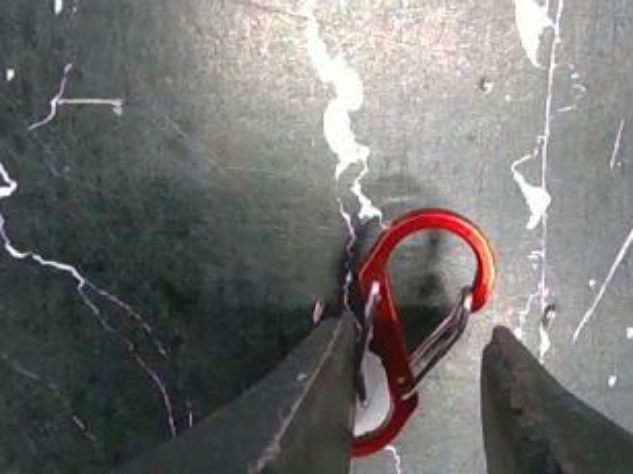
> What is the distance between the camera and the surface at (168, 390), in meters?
0.146 m
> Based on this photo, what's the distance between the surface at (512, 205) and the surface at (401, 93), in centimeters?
3.1 cm
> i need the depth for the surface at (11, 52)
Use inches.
5.1 in
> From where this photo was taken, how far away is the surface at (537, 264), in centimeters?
15.7 cm
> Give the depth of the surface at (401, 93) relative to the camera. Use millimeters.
143 mm
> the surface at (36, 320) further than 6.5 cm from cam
yes
